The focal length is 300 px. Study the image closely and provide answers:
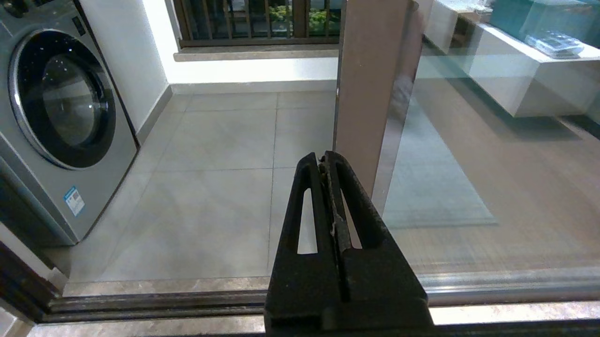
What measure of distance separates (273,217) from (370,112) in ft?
2.857

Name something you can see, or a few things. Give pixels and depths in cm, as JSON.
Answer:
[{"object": "floor track", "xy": [141, 299], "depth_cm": 102.9}, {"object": "stile", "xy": [370, 93], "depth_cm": 49.6}]

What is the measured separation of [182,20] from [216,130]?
78.7 cm

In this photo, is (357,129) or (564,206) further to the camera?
(564,206)

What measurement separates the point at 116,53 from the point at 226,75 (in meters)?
0.706

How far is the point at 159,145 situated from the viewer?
5.465 feet

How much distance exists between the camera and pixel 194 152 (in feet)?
5.318

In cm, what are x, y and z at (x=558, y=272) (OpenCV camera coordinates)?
(92.7, 36.7, 106.7)

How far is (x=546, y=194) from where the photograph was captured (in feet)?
4.511

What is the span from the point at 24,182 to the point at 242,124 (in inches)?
40.90

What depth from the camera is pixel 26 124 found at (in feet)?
3.005

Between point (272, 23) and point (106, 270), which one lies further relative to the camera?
point (272, 23)

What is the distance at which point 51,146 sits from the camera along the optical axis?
1.000m

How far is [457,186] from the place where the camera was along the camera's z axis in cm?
127.3

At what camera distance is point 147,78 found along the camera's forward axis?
5.862 feet

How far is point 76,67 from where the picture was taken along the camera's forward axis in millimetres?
1167

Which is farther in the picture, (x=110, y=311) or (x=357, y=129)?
(x=110, y=311)

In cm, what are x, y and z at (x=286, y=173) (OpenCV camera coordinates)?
(-7.1, 1.7, 148.2)
